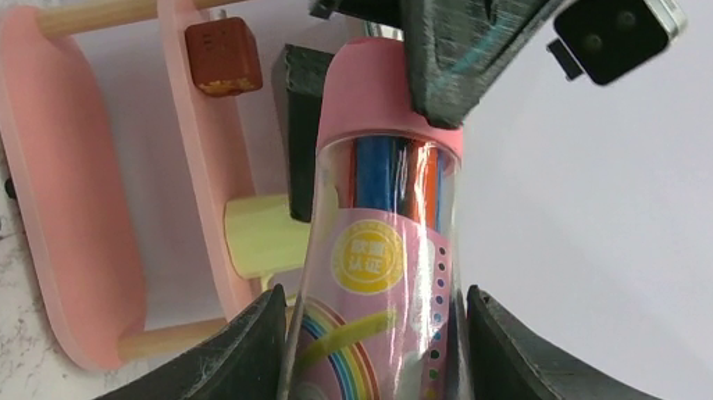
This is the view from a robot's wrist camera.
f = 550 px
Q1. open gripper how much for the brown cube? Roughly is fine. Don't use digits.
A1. sixty-two millimetres

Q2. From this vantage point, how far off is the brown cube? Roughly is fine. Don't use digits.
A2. five hundred six millimetres

